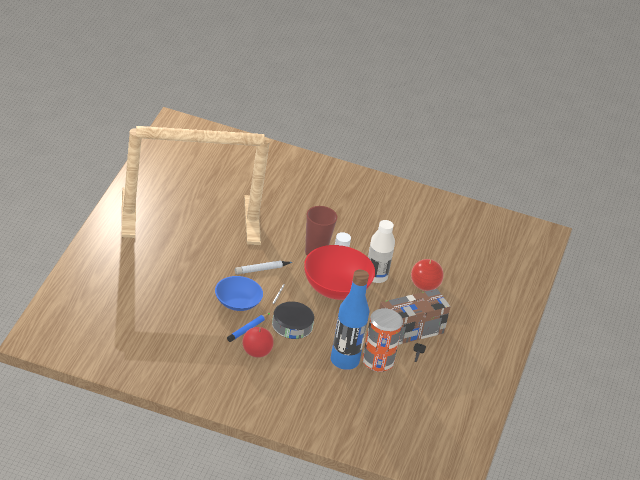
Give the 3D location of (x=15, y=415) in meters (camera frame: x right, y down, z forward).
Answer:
(-0.773, 0.445, 4.893)

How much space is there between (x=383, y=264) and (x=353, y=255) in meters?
0.072

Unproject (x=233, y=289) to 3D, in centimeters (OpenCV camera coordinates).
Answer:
(-18.2, 10.4, 405.2)

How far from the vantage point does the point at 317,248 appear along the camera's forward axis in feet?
13.506

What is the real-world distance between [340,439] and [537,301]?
0.639 meters

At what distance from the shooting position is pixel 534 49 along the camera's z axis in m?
6.510

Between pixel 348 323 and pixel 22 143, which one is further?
pixel 22 143

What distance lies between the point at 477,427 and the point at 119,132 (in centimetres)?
232.3

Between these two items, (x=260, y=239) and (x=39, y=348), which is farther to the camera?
(x=260, y=239)

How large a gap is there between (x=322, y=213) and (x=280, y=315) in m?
0.298

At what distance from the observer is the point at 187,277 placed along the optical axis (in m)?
4.073

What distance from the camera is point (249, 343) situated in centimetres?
387.9

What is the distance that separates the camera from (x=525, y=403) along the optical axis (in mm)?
5173

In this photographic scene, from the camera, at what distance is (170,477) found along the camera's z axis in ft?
15.748

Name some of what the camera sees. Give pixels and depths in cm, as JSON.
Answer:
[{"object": "cup", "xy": [319, 227], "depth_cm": 410.4}, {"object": "bowl", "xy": [238, 293], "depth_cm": 404.9}]

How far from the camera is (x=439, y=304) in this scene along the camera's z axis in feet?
13.102

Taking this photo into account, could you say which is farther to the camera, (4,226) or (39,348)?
(4,226)

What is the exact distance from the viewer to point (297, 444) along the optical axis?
374.0cm
